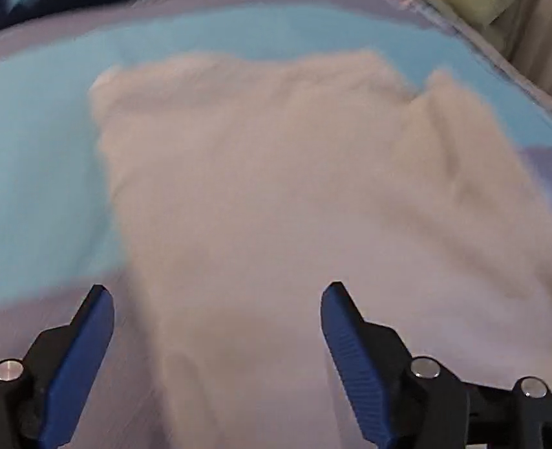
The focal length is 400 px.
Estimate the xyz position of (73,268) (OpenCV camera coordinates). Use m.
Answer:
(-0.094, 0.022, 0.168)

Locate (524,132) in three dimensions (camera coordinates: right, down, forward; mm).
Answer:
(269, -89, 356)

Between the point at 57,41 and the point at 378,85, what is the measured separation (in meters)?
0.283

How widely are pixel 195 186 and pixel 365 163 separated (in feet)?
0.315

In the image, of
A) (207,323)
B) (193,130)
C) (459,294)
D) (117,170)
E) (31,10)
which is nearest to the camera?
(207,323)

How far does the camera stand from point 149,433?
0.131 m

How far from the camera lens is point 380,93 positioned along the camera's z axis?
27.1 centimetres

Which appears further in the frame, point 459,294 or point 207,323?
point 459,294

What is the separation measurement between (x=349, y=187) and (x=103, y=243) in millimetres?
128

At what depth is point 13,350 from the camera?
138 mm

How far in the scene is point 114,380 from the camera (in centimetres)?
14.1

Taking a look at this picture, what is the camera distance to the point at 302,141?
229 mm

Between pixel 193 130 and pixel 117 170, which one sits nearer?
pixel 117 170

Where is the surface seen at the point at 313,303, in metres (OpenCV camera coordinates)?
(0.016, 0.033, 0.165)

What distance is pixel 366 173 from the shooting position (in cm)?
21.6

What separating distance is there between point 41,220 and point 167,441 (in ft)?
0.421

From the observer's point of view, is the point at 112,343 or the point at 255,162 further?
the point at 255,162

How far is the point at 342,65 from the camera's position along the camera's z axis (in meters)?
0.291

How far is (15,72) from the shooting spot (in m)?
0.259

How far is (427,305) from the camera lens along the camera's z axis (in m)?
0.170

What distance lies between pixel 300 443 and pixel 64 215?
156 mm

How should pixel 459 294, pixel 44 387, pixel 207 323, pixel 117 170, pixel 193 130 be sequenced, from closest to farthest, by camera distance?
1. pixel 44 387
2. pixel 207 323
3. pixel 459 294
4. pixel 117 170
5. pixel 193 130

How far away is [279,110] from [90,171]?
12.1 centimetres
